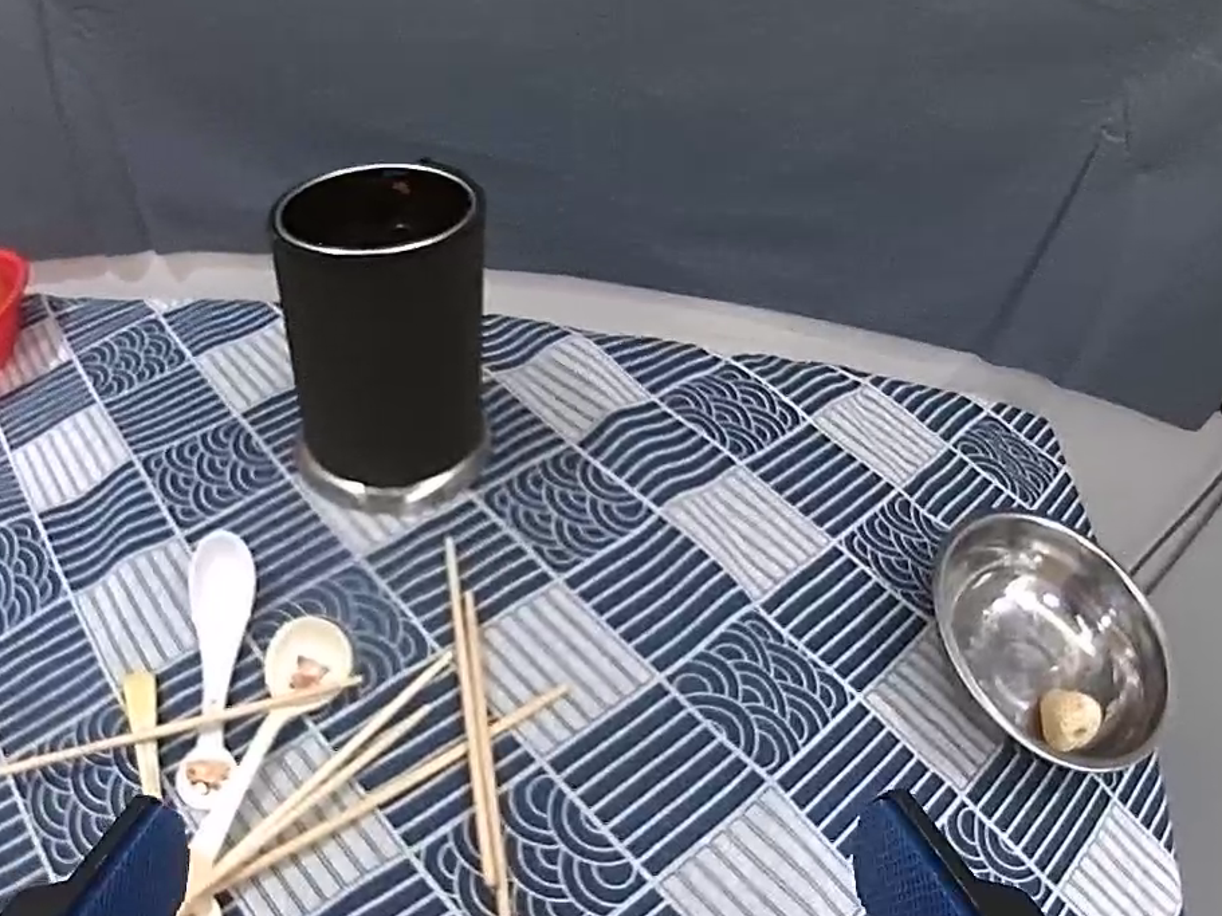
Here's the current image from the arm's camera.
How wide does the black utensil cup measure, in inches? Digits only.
3.8
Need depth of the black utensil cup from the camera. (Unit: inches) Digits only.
15.2
